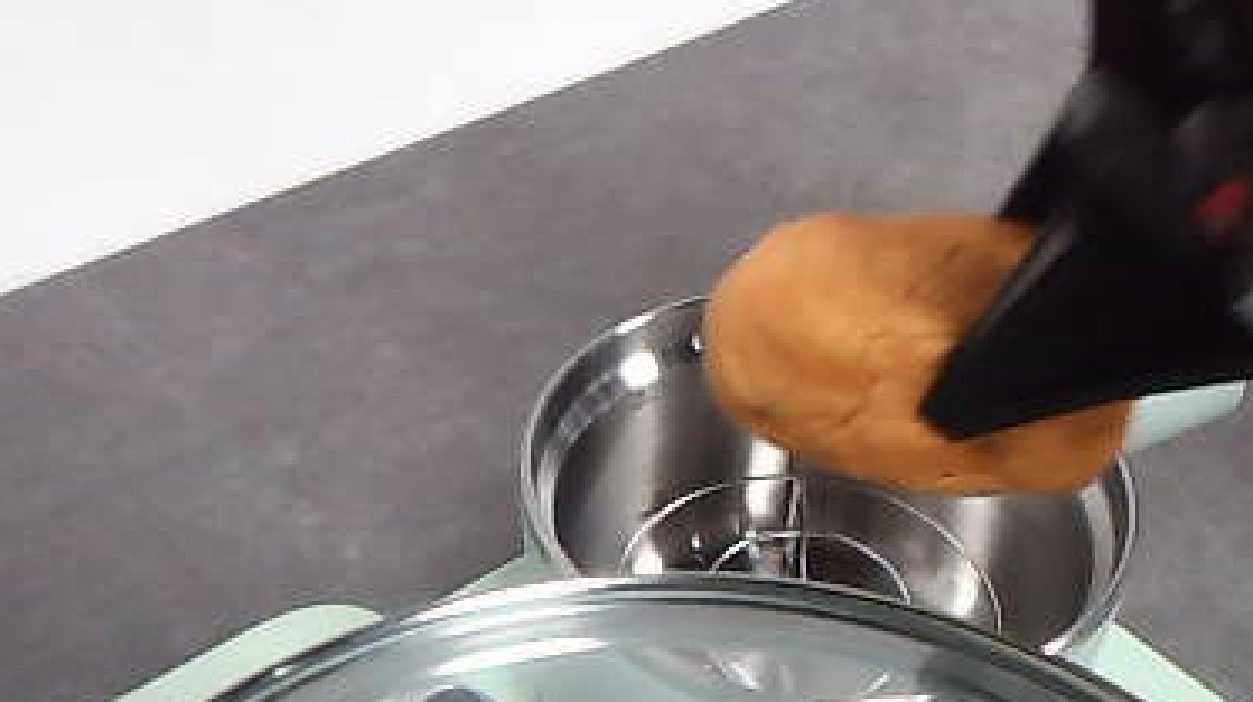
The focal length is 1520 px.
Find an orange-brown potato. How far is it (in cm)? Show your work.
Location: (831, 327)
Edge pixels: (917, 213), (917, 488)
Size in pixels = 488 - 213 = 275 px
Physical size ≈ 6.4 cm
Distance from the camera = focal length × physical size / size in pixels = 1520 × 6.4 / 275 = 35.4 cm
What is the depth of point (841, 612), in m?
0.198
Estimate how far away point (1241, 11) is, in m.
0.287
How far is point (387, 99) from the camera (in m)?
0.756
